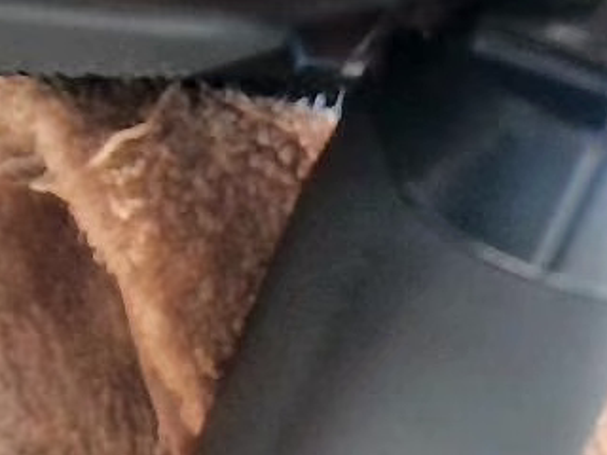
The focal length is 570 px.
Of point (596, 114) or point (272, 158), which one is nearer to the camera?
point (596, 114)

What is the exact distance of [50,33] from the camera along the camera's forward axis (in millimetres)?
59

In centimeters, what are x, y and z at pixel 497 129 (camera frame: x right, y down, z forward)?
(1.7, -0.9, 5.5)

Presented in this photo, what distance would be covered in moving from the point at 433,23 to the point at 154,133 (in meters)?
0.034

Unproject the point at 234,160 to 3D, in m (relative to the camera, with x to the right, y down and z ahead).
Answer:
(-0.009, -0.009, 0.074)

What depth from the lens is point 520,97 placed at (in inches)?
2.18

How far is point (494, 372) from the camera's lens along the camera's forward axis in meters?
0.055

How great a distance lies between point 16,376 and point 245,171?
0.135ft

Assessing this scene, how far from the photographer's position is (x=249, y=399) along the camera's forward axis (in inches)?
2.36

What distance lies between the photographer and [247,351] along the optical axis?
62 mm

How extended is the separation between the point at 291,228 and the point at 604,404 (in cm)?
3.4

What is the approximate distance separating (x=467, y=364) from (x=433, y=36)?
0.031 metres

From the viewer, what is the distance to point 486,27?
0.057m

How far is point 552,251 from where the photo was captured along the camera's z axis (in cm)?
5.4

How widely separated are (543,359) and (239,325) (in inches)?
1.26

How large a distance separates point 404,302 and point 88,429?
45mm

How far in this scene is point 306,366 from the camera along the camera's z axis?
5.7 cm

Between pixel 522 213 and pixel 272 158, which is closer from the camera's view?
pixel 522 213

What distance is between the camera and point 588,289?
5.5 cm

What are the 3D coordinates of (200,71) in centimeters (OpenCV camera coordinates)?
(-1.2, -1.8, 6.5)
